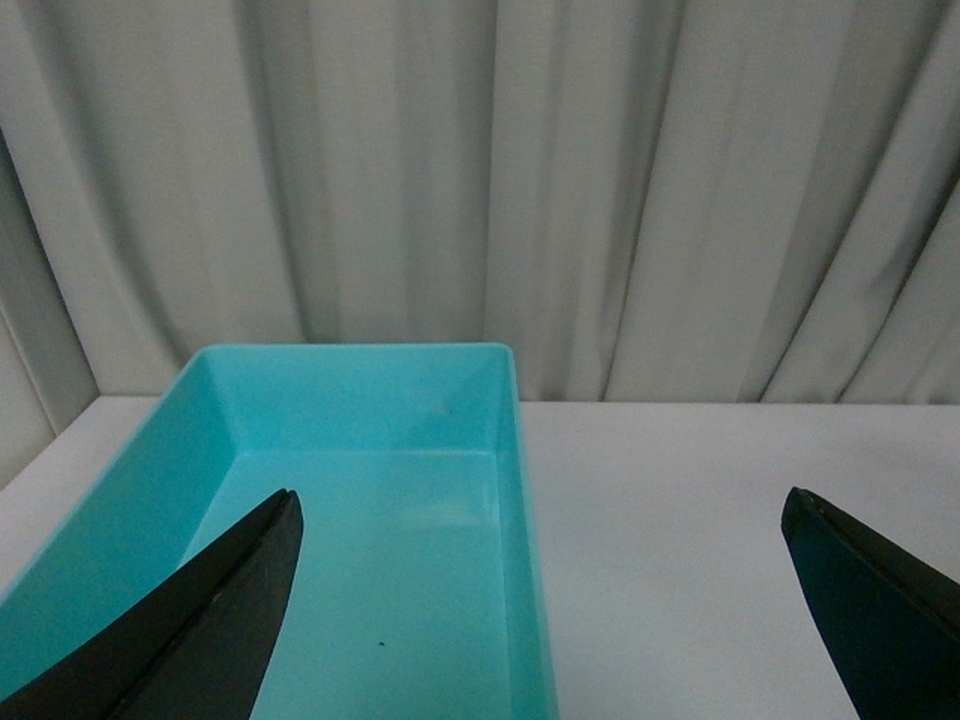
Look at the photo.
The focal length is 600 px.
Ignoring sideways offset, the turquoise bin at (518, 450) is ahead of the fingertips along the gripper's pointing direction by 20.8 centimeters.
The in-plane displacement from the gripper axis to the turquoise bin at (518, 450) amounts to 1.5 centimeters to the right and 15.2 centimeters down.
